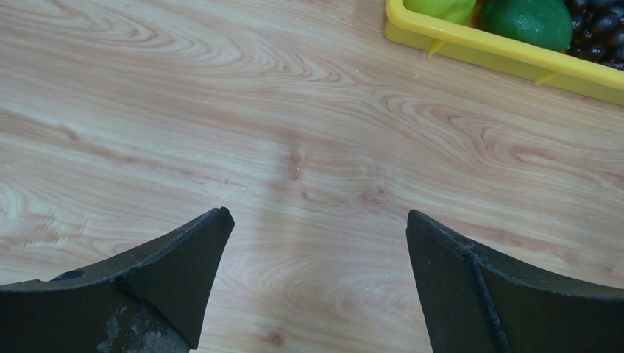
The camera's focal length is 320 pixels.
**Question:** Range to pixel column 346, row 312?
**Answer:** 31.4 cm

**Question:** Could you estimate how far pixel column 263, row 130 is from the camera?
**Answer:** 31.5 cm

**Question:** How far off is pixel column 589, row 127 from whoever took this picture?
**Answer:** 35.7 cm

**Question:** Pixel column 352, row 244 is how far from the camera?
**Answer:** 31.8 cm

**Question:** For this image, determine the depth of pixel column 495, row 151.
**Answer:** 34.2 cm

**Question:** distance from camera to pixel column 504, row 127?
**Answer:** 34.5 cm

